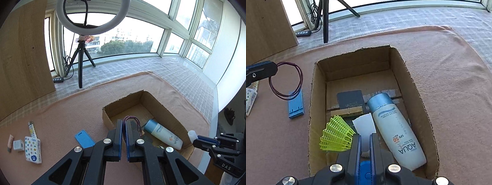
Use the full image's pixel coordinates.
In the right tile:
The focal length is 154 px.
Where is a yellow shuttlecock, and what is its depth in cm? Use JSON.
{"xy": [337, 137], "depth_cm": 21.8}
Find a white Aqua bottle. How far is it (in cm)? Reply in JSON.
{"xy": [395, 127], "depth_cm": 23.2}
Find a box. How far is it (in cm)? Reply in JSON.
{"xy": [314, 99], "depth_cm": 25.9}
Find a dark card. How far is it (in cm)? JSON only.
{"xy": [350, 98], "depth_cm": 30.8}
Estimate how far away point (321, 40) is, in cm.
48.0
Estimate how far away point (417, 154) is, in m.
0.204
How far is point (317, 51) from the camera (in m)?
0.438
